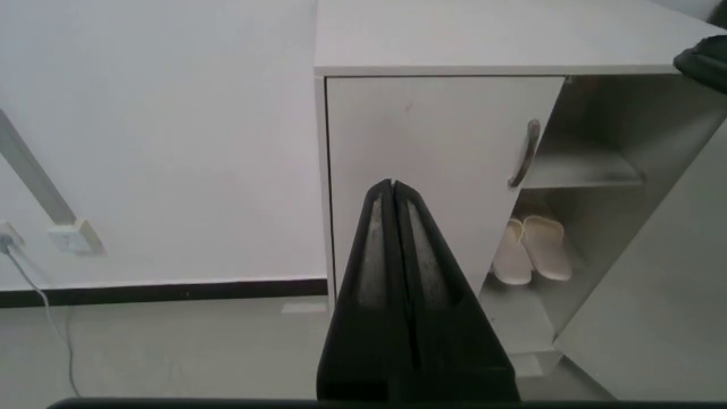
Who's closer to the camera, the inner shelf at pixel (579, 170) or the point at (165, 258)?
The closer one is the inner shelf at pixel (579, 170).
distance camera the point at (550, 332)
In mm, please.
It's 832mm away.
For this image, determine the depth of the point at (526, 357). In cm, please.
The depth is 89.8cm.
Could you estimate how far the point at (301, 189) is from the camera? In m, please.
Somewhere near 0.785m.
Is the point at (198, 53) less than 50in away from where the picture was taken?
Yep
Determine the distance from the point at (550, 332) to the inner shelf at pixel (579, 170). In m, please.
About 0.426m, straight-line.
